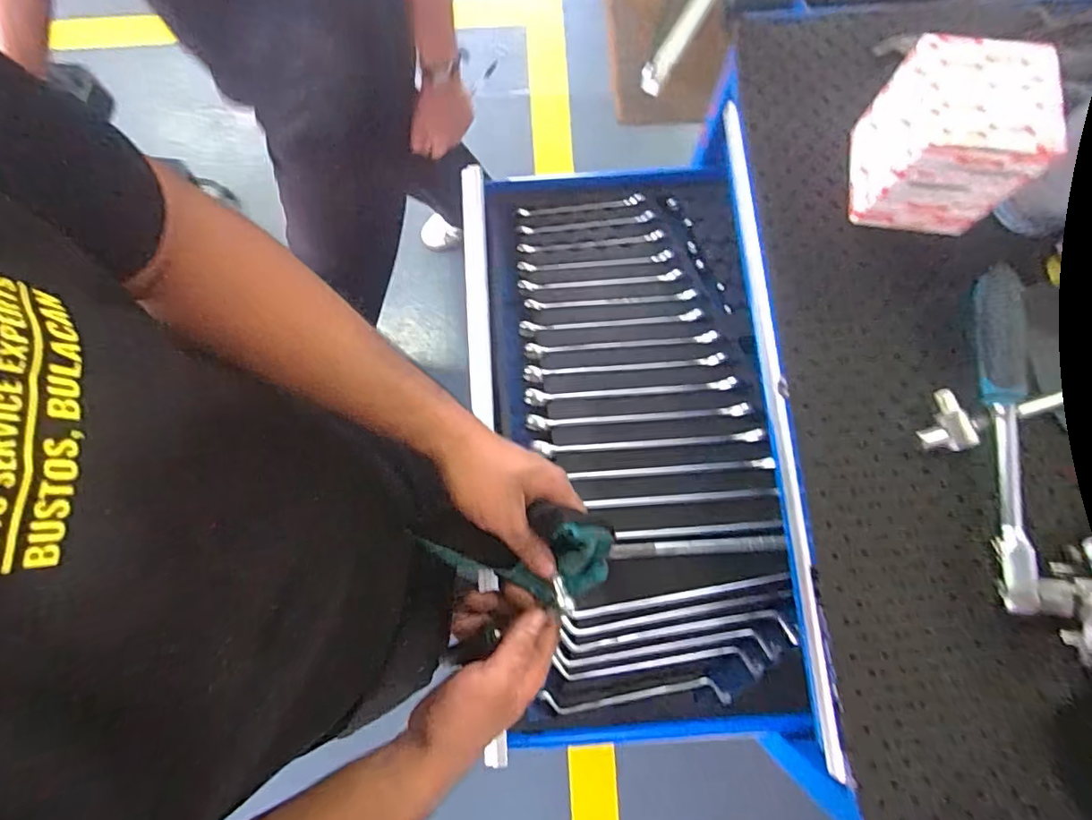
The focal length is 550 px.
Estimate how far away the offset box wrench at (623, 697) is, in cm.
51.8
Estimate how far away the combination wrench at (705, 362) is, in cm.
58.7
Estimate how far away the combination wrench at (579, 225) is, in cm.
62.5
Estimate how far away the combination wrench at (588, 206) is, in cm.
62.9
